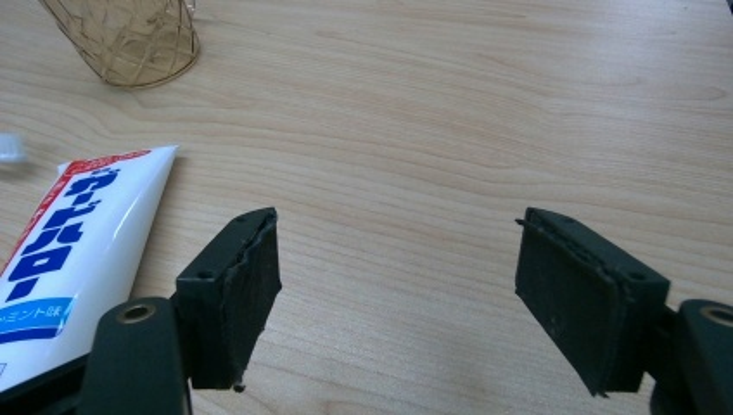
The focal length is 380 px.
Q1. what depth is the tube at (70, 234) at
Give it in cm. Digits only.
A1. 14.4

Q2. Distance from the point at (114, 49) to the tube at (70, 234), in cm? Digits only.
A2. 13.8

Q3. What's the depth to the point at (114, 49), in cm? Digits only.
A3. 22.4

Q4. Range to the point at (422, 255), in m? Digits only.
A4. 0.162

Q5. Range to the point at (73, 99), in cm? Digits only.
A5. 24.1

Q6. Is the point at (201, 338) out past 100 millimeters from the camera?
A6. no

